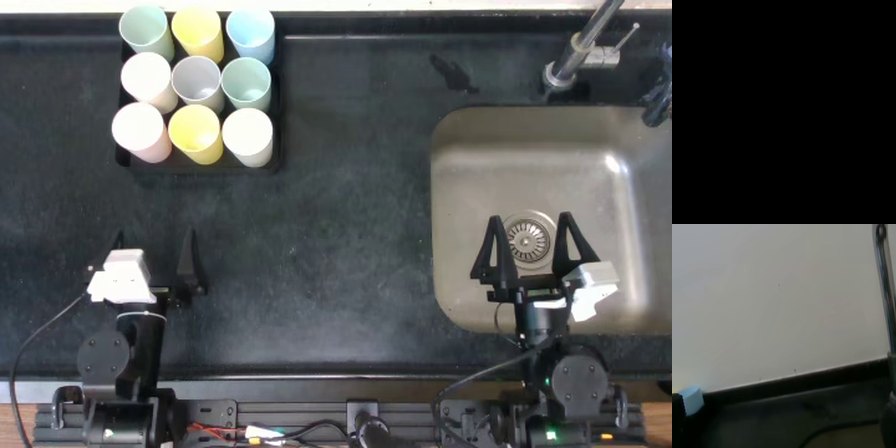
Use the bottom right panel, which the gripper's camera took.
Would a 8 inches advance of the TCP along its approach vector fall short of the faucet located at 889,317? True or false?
True.
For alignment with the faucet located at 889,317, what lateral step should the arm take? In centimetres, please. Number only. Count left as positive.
-19.1
